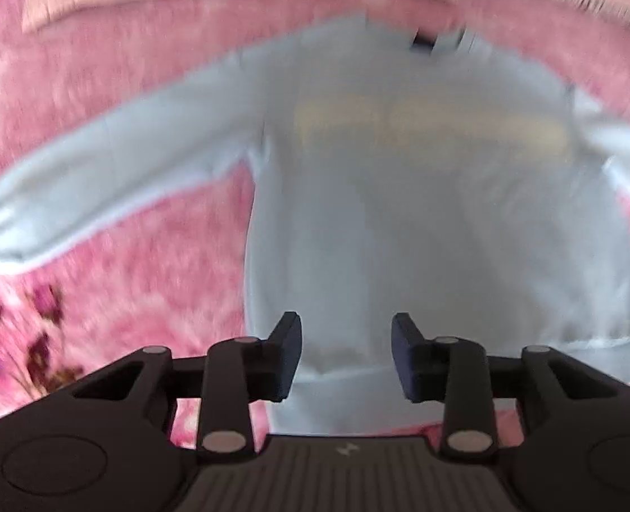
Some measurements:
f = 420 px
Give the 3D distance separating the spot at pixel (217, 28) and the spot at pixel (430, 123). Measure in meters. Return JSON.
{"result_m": 0.343}
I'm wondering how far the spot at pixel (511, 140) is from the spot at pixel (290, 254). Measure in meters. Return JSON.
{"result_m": 0.326}
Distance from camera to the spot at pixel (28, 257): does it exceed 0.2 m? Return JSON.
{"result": true}
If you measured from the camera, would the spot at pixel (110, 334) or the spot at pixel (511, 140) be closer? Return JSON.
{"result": "spot at pixel (110, 334)"}
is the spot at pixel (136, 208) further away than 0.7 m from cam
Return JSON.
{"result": false}
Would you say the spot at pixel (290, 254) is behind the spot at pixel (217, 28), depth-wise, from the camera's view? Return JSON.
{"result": false}
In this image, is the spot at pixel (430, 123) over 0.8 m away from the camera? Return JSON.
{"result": false}
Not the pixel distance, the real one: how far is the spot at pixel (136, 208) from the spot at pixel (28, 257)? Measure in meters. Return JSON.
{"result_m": 0.136}
